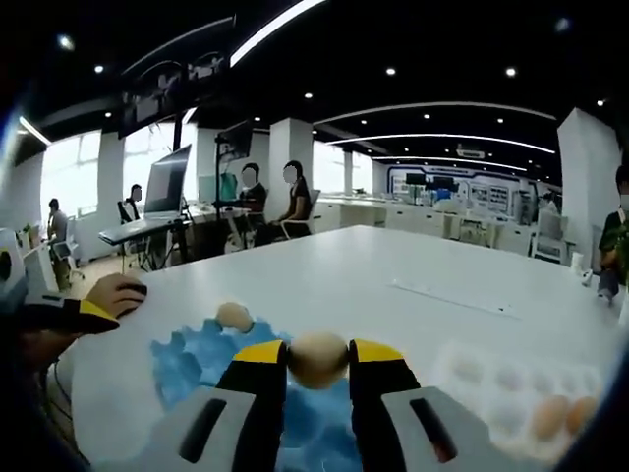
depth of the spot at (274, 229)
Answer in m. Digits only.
2.23
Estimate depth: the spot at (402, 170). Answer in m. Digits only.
6.15
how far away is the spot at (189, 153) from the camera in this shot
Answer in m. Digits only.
0.54
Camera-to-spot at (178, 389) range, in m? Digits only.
0.12
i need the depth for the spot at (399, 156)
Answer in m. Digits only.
6.02
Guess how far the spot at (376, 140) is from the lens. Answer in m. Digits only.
5.55
